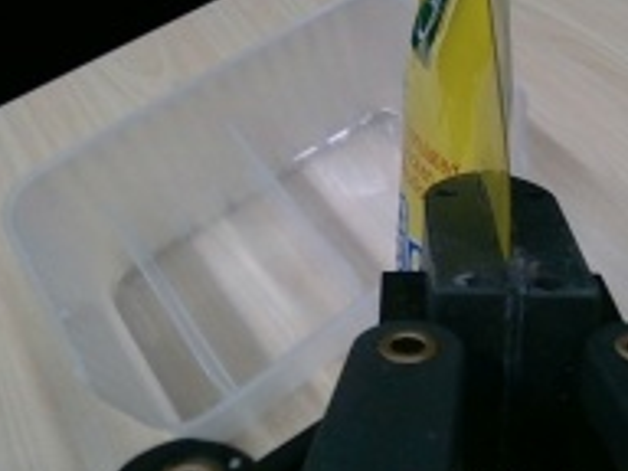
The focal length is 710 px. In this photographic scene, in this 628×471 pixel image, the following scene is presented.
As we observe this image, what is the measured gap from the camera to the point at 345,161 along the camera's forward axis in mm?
451

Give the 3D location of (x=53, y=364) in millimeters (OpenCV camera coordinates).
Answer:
(-139, 69, 414)

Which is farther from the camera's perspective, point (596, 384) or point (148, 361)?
point (148, 361)

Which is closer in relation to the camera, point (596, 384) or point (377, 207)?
point (596, 384)

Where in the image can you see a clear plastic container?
[210,260]

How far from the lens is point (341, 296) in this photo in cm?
40.0

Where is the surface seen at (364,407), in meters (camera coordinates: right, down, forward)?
(0.005, 0.015, 0.063)

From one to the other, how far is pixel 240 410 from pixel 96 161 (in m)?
0.15

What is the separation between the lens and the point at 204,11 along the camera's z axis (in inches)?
22.11

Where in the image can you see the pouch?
(459, 31)

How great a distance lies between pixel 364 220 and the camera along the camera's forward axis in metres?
0.42

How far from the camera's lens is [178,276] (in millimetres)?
428

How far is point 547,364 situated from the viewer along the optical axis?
7.6 cm

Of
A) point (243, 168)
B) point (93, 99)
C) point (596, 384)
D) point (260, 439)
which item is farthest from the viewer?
point (93, 99)

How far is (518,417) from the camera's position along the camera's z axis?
7.8 centimetres

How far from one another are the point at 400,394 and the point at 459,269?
0.02 m

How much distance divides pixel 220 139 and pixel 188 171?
26 millimetres

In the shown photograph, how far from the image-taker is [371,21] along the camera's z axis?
0.41 m

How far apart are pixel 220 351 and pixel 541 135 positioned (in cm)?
23.1
